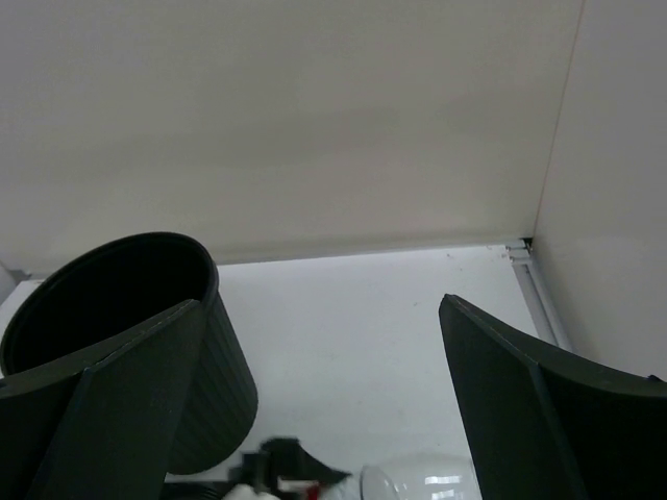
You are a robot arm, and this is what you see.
sensor-to-spot at (619, 386) distance (inches): 2.6
depth reading for the spot at (204, 418) (inches): 19.4
range the spot at (204, 418) to the spot at (411, 118) (inches): 21.1
the spot at (249, 358) z-depth (inches): 27.5
